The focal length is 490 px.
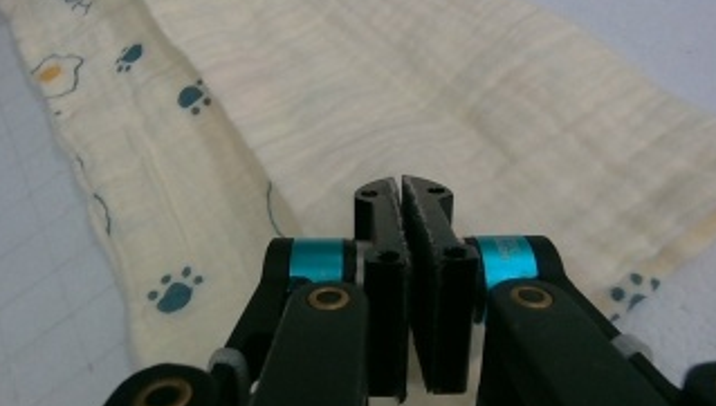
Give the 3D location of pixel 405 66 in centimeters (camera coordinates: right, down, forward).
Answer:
(1.7, -4.9, 17.4)

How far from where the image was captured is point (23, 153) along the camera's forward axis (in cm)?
19.5

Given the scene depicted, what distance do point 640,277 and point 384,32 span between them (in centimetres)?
11.8

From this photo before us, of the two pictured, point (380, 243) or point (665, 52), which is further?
point (665, 52)

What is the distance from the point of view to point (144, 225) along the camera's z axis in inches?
6.54

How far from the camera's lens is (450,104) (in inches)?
6.39

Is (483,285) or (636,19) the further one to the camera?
(636,19)

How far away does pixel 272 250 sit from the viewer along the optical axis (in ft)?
0.279

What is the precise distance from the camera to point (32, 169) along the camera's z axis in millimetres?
190

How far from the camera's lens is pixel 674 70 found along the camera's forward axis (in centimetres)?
15.4

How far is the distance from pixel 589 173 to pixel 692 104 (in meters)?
0.046

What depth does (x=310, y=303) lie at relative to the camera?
69 millimetres

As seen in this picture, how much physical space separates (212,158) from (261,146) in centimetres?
2.1

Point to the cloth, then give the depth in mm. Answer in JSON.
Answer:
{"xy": [411, 68], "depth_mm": 173}

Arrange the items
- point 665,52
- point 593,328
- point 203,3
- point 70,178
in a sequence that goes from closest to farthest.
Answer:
point 593,328 < point 665,52 < point 70,178 < point 203,3

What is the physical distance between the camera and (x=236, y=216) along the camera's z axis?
161 millimetres

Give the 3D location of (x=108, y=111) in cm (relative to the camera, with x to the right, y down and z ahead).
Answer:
(-10.2, -3.8, 19.7)

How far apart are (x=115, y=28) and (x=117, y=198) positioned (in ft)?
0.314
